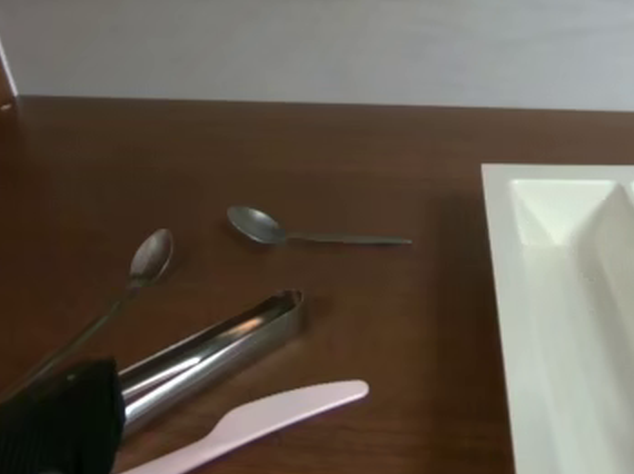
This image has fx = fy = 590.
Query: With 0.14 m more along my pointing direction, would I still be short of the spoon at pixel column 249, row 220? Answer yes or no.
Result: yes
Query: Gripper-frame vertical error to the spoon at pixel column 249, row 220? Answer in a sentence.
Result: The TCP, moving up or down in the gripper's frame to center on the spoon at pixel column 249, row 220, needs to go 0.140 m down.
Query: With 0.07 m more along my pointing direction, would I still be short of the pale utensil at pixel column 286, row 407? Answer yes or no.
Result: yes
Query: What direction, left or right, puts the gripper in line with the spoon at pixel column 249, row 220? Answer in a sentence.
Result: Relative to the gripper, the spoon at pixel column 249, row 220 is on the left.
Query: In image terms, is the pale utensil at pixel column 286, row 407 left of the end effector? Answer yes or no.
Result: yes
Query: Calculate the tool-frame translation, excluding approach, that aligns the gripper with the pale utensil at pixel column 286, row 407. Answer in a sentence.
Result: The in-plane displacement from the gripper axis to the pale utensil at pixel column 286, row 407 amounts to 0.058 m left and 0.161 m down.
